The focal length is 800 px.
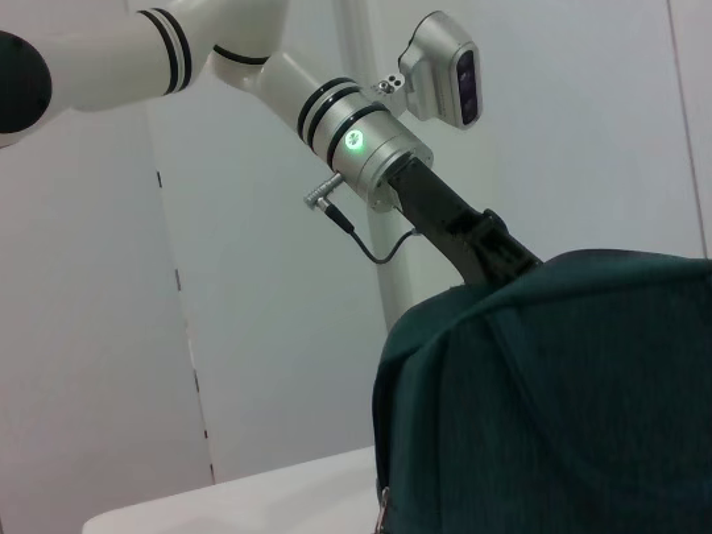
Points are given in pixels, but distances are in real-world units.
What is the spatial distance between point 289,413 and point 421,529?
102.8cm

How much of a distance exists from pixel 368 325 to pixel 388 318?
3.6cm

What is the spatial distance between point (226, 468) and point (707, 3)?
1.038m

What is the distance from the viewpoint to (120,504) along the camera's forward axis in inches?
52.34

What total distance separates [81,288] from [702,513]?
1.146 m

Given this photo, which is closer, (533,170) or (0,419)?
(533,170)

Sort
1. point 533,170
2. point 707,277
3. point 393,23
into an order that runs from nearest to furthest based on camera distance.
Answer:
point 707,277 < point 533,170 < point 393,23

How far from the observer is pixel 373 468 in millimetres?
759

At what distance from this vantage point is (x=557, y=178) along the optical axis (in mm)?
868

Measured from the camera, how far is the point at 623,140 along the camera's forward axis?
75.8 centimetres

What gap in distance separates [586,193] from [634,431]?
523 millimetres

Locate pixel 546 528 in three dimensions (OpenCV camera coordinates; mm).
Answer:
(81, 112, 342)

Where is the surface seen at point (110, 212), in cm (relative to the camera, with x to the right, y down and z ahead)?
(-40.2, -8.9, 132.3)

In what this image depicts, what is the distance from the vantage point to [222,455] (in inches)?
53.40

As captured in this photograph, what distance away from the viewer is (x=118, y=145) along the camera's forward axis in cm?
132.9

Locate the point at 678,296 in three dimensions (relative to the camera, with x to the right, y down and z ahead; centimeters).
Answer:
(13.4, 1.2, 33.2)

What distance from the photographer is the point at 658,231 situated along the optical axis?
734 mm

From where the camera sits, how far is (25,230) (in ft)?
4.265

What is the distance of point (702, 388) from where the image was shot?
332mm

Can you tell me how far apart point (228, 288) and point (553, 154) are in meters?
0.663

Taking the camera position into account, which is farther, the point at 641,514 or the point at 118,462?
the point at 118,462

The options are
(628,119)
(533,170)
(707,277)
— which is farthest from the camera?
(533,170)

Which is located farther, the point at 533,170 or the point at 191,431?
the point at 191,431
